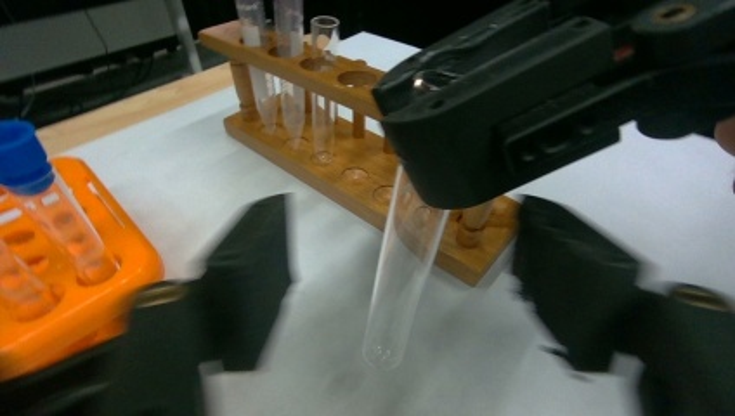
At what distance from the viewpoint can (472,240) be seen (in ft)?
0.69

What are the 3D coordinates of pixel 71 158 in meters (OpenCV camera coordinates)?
(-0.173, -0.029, 0.218)

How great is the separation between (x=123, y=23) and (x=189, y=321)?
1772 millimetres

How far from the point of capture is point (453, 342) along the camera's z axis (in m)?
0.19

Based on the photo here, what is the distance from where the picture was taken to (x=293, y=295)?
20.8 centimetres

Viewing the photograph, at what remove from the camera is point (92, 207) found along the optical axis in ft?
0.62

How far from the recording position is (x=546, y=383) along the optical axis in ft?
0.57

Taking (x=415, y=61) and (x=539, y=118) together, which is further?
(x=415, y=61)

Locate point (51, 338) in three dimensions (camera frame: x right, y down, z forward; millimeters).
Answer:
(-121, 50, 143)

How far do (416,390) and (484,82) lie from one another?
0.489 feet

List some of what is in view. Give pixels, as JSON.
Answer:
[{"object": "tube", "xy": [403, 267]}]

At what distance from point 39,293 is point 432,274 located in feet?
0.59

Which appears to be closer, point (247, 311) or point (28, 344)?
point (247, 311)

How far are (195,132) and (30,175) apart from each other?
222mm

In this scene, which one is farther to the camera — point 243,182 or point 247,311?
point 243,182

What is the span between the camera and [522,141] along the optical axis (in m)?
0.07

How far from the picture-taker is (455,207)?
78mm

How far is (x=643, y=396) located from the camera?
61 millimetres
